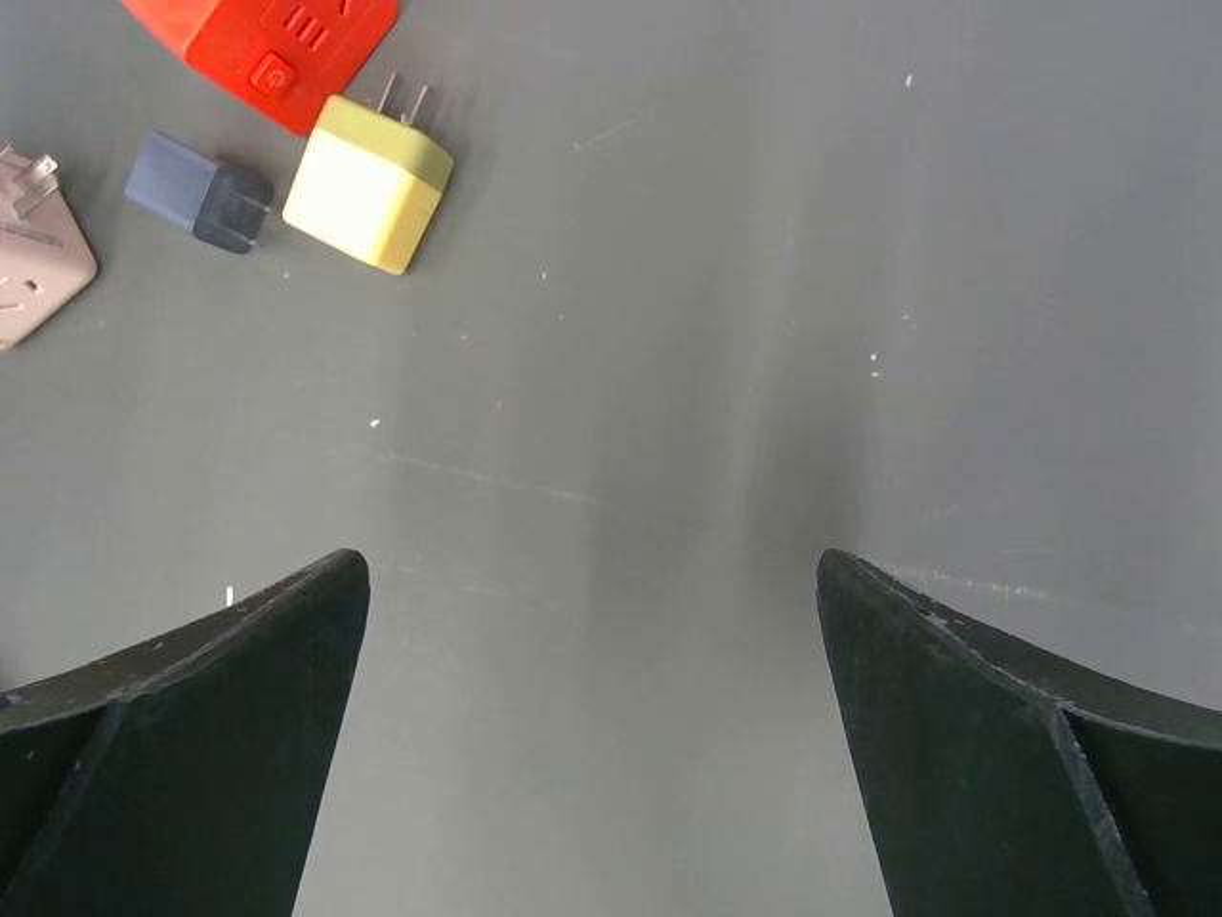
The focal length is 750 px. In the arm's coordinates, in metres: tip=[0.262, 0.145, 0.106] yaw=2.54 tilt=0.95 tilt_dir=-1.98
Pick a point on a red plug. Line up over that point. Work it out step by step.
Red plug: at (287, 56)
Spot straight below the gripper: (671, 542)
Gap right in the image ≈ -0.123 m
Gap up in the image ≈ 0.158 m
Image right, in the arm's axes = (cos(yaw), sin(yaw)) = (cos(2.54), sin(2.54)) = (-0.824, 0.566)
Image up, in the arm's axes = (-sin(yaw), cos(yaw)) = (-0.566, -0.824)
Move = gap right × image right + gap up × image up = -0.123 × (-0.824, 0.566) + 0.158 × (-0.566, -0.824) = (0.012, -0.200) m
Target = tip + move = (0.262, 0.145) + (0.012, -0.200) = (0.274, -0.055) m
Length of the move = √(0.012² + (-0.200)²) = 0.200 m
Lined up already (within 0.02 m)? 0.200 ≥ 0.02, so no
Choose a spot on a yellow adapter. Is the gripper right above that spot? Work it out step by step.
Yellow adapter: at (371, 180)
Spot straight below the gripper: (671, 542)
Gap right in the image ≈ -0.094 m
Gap up in the image ≈ 0.115 m
Image right, in the arm's axes = (cos(yaw), sin(yaw)) = (cos(2.54), sin(2.54)) = (-0.824, 0.566)
Image up, in the arm's axes = (-sin(yaw), cos(yaw)) = (-0.566, -0.824)
Move = gap right × image right + gap up × image up = -0.094 × (-0.824, 0.566) + 0.115 × (-0.566, -0.824) = (0.012, -0.148) m
Target = tip + move = (0.262, 0.145) + (0.012, -0.148) = (0.274, -0.003) m
Length of the move = √(0.012² + (-0.148)²) = 0.148 m
Lined up (within 0.02 m)? 0.148 ≥ 0.02, so no
